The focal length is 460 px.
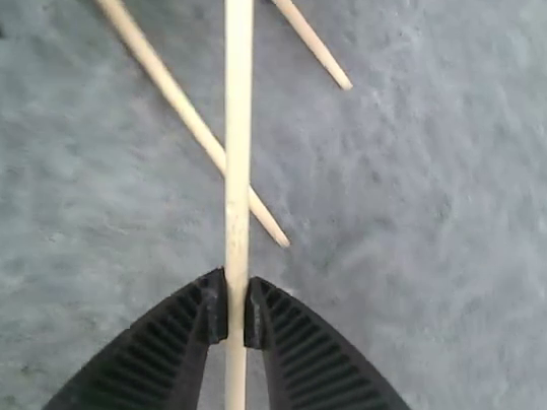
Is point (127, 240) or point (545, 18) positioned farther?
point (545, 18)

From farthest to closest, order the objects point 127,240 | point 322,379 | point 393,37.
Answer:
point 393,37 > point 127,240 > point 322,379

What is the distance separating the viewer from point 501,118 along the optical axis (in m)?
0.256

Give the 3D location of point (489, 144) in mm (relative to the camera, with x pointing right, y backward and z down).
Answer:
(115, -251, -32)

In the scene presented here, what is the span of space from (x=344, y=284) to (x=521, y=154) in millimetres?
134

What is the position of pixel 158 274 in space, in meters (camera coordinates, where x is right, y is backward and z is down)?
(-0.043, -0.171, 0.026)

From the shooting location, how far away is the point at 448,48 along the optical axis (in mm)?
240

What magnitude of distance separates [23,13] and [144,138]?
0.185ft

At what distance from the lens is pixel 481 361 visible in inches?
9.61

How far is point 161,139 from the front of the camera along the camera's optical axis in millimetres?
173

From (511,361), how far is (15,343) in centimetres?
24.2

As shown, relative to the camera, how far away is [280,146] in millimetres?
196

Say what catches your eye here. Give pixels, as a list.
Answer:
- held chopstick (237, 124)

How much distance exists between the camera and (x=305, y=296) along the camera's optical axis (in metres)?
0.199

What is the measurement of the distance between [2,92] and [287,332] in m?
0.122

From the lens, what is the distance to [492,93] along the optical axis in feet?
0.830

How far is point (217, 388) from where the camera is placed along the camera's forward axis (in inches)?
7.05

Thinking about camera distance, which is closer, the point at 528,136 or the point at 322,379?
the point at 322,379
